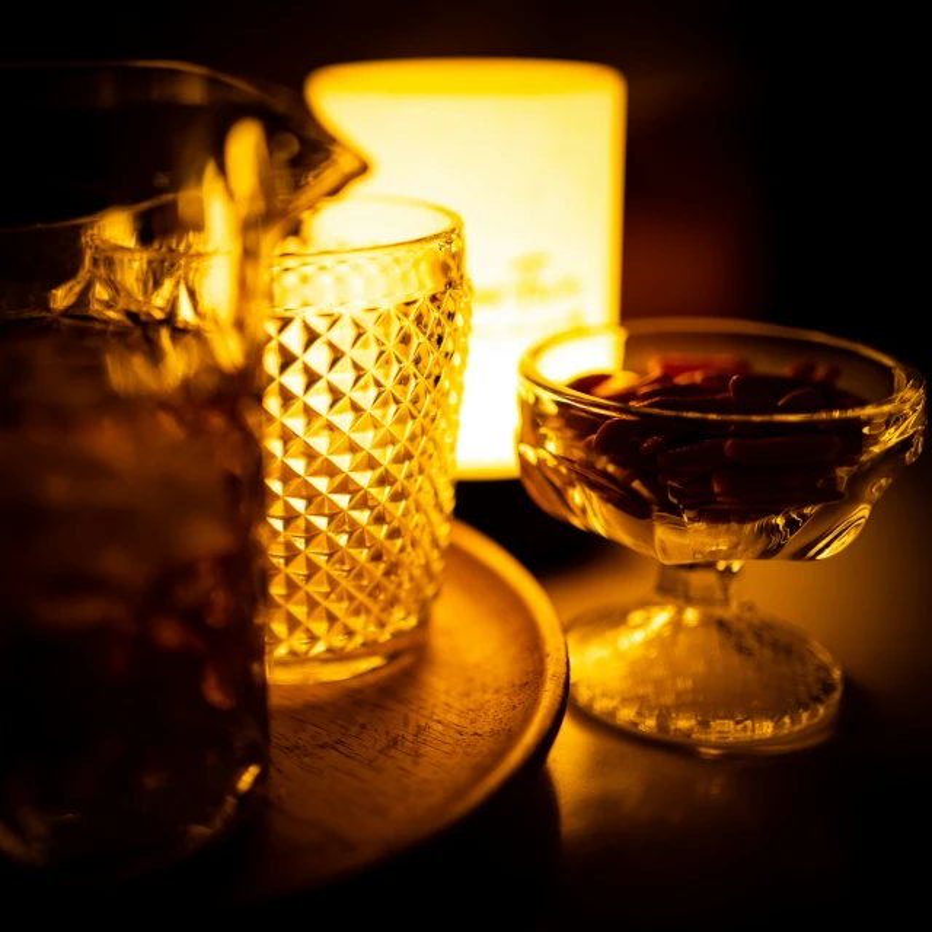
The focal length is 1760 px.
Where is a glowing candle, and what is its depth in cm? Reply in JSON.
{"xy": [503, 198], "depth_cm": 48.1}
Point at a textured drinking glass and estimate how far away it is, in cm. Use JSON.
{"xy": [360, 431], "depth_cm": 38.4}
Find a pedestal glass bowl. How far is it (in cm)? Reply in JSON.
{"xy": [714, 510], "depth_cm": 38.6}
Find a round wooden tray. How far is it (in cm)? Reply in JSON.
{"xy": [414, 731], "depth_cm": 37.3}
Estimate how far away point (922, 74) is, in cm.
64.8
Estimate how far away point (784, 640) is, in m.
0.439
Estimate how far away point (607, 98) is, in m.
0.482
